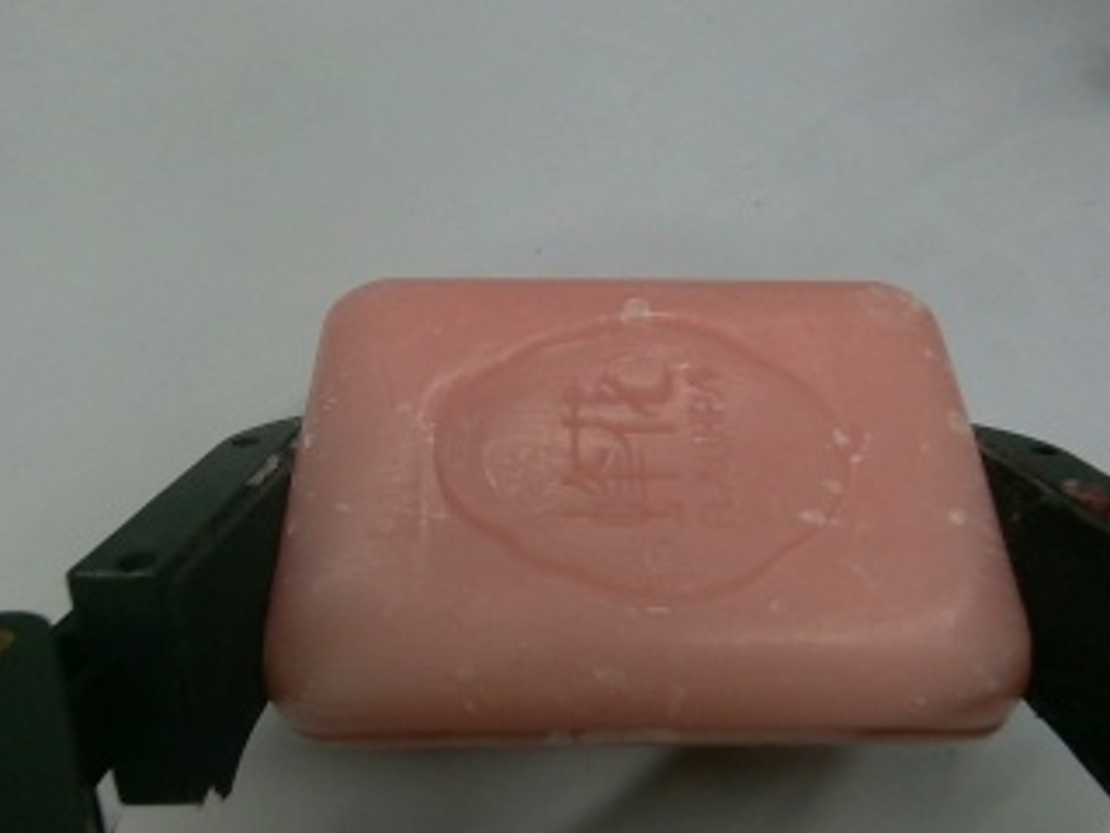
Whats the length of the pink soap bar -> Approximately 7.2 cm.
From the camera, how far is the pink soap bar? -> About 7.4 cm from the camera.
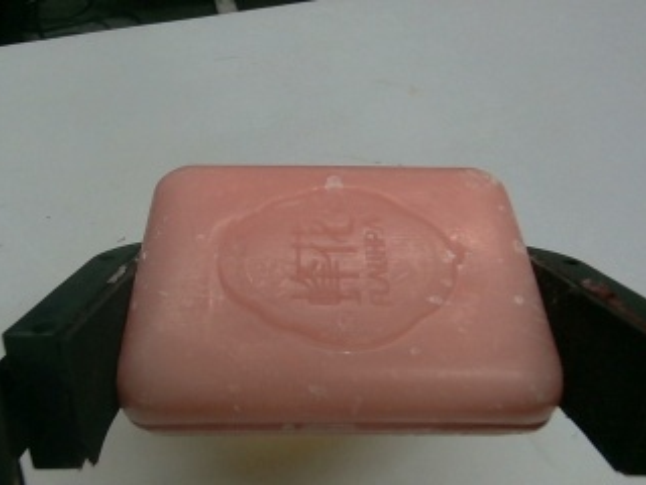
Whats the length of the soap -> Approximately 7.3 cm.
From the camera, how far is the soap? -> About 7.6 cm from the camera.
